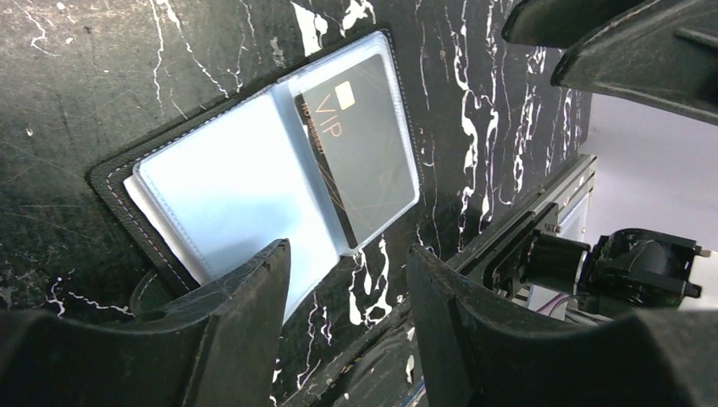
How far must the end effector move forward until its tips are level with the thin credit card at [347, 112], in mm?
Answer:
approximately 61 mm
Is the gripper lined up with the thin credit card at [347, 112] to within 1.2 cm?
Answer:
no
